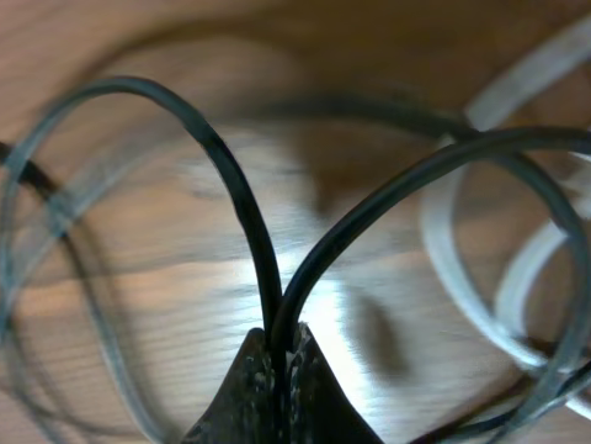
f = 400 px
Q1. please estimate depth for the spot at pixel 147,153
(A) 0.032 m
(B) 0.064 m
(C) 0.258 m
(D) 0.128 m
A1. D

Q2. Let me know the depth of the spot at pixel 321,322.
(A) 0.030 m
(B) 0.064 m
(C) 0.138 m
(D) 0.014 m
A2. C

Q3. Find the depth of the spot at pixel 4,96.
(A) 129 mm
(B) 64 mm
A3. A

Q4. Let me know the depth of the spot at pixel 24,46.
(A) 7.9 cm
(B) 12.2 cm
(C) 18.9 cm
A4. B

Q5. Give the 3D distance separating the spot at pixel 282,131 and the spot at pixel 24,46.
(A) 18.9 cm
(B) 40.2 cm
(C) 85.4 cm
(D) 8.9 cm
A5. D

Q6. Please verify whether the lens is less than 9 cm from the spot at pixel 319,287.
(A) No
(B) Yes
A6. A

